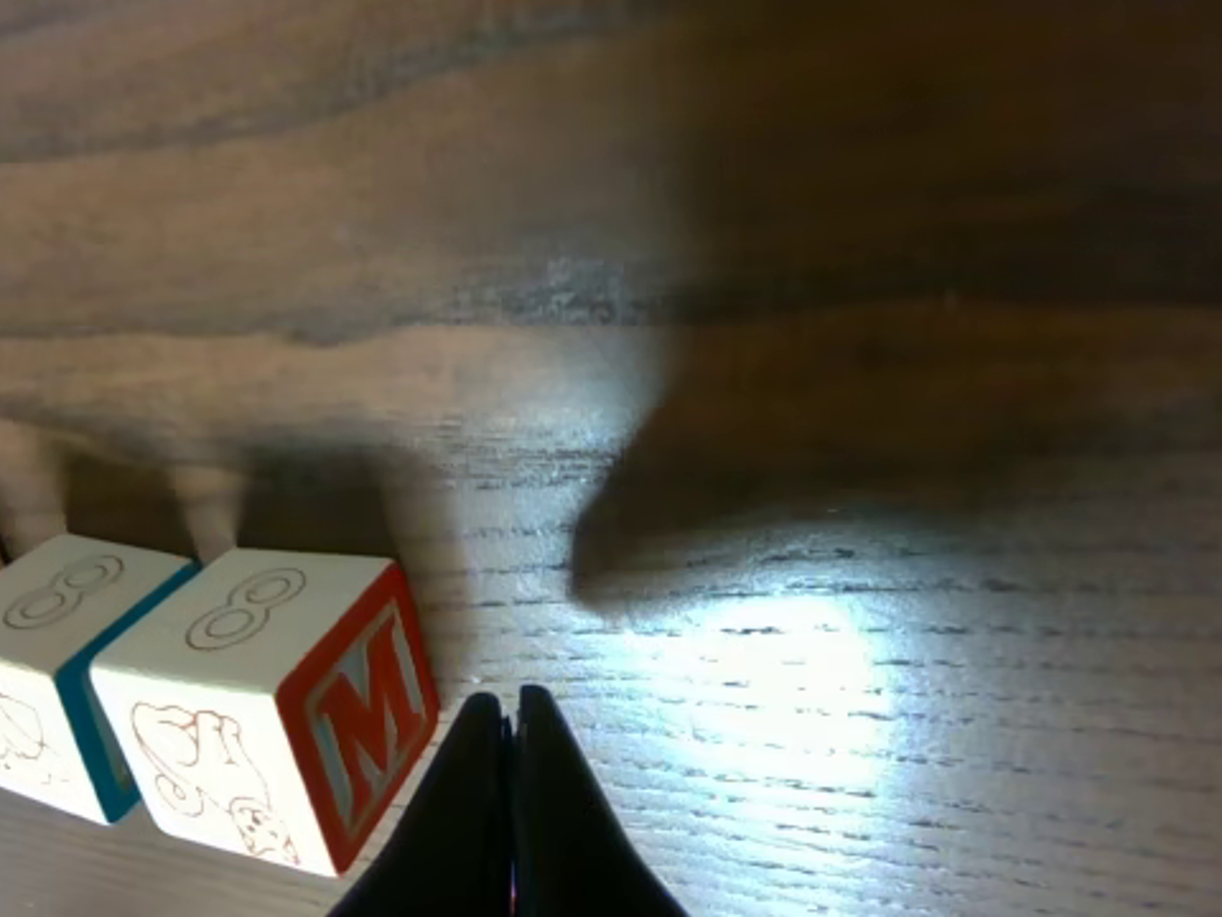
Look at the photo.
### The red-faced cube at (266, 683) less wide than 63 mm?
Yes.

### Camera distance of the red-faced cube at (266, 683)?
0.093 m.

